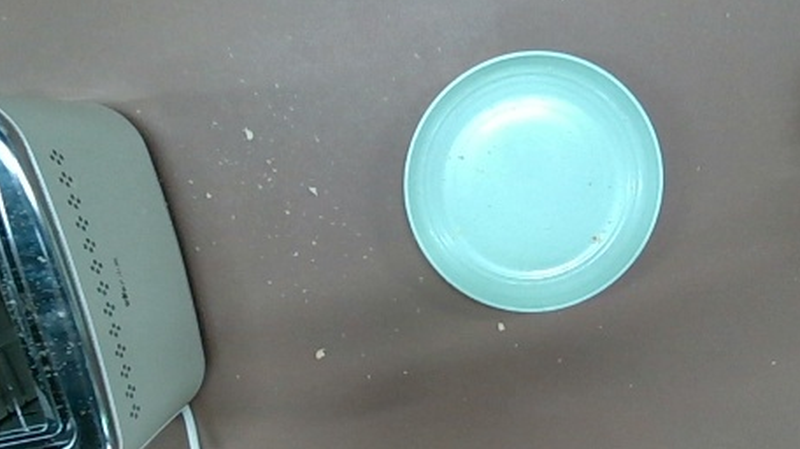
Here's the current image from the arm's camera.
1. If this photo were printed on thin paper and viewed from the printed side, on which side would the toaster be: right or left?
left
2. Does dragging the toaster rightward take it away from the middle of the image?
no
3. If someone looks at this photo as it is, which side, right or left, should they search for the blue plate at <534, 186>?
right
